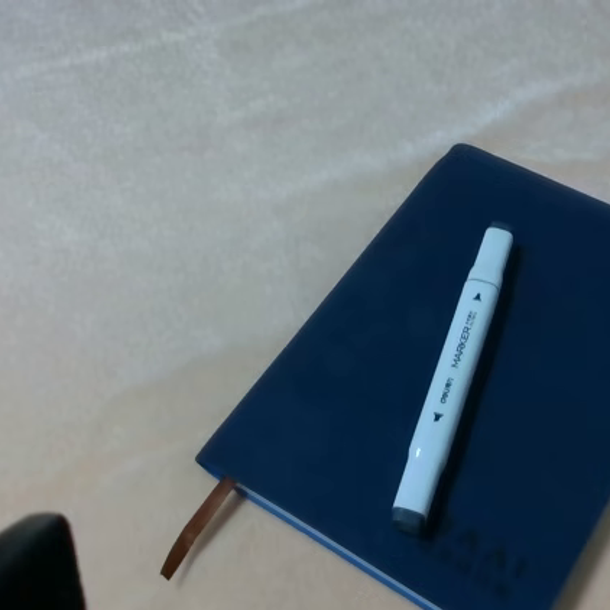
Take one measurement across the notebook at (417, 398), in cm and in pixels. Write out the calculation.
Real size ~ 15.0 cm
Edges: (297, 333), (607, 500)
Apparent size = sqrt((607 - 297)**2 + (500 - 333)**2) = 352 px
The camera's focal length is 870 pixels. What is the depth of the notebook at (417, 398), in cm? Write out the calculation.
Distance = focal length * real size / apparent size = 870 * 15.0 / 352 = 37.1 cm
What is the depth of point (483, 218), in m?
0.419
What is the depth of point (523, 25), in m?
0.505
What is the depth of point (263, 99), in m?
0.475
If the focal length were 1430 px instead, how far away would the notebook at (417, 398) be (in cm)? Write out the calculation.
Distance = focal length * real size / apparent size = 1430 * 15.0 / 352 = 60.9 cm
